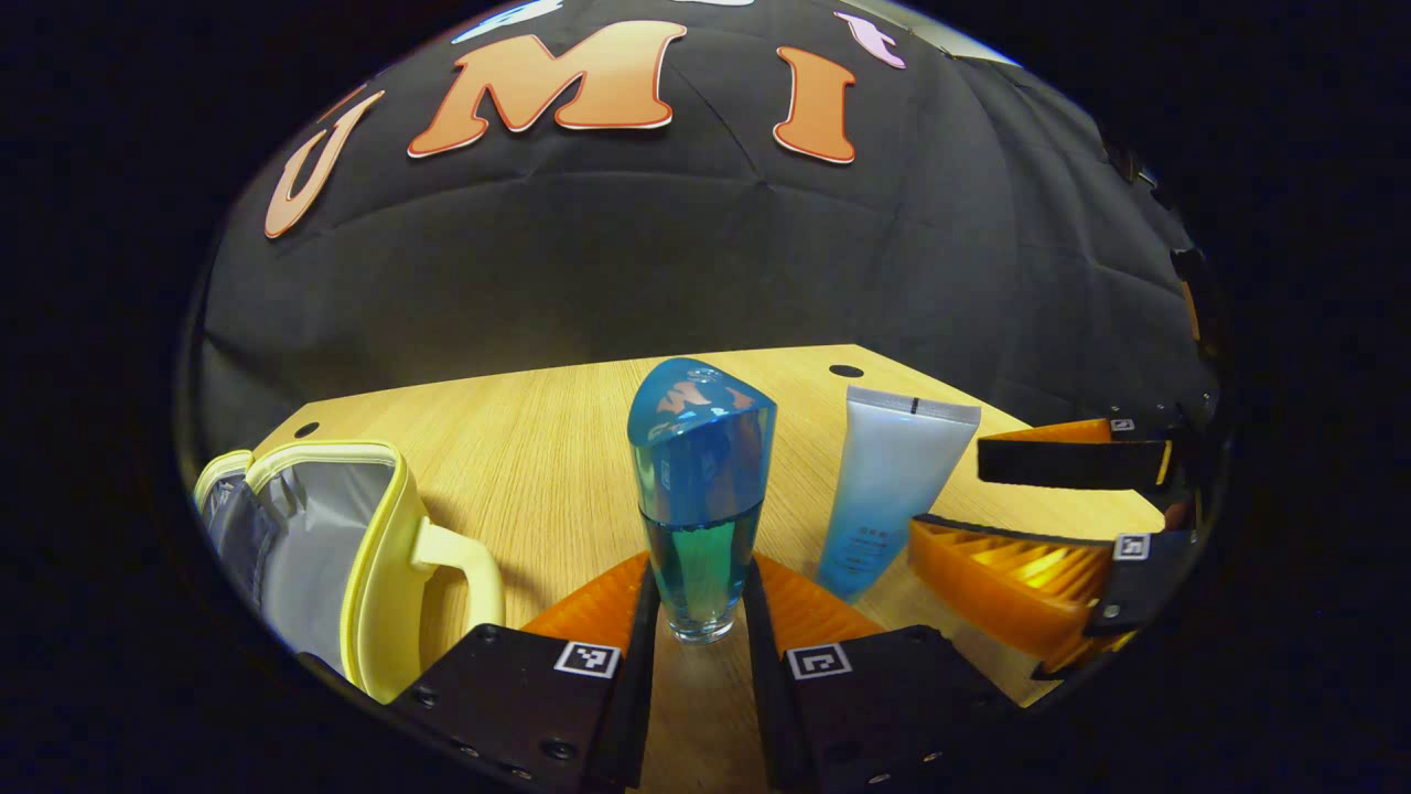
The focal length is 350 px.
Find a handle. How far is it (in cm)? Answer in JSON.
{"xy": [443, 547], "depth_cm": 13.6}
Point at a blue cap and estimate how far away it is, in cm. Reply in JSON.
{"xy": [702, 415], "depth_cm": 7.8}
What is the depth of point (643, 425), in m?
0.082
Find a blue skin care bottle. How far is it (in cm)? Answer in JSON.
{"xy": [908, 433], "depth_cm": 10.8}
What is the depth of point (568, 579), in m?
0.186
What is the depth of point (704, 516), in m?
0.088
